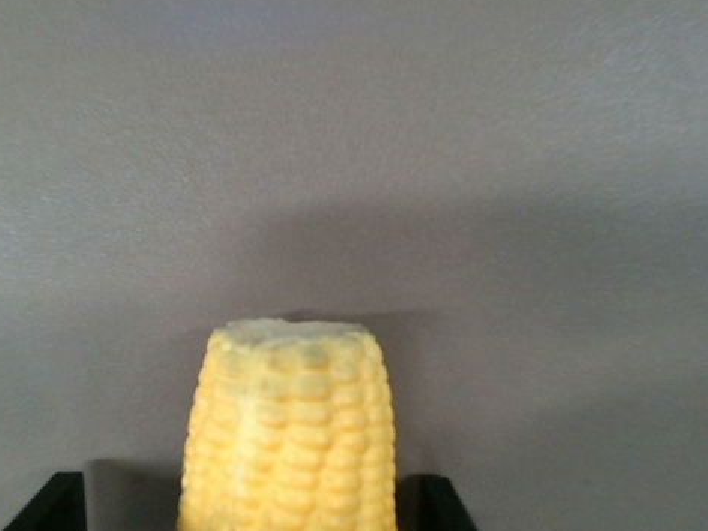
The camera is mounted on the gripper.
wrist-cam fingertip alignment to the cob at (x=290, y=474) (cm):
right: 0.9 and up: 3.2
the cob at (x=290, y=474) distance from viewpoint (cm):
10.3
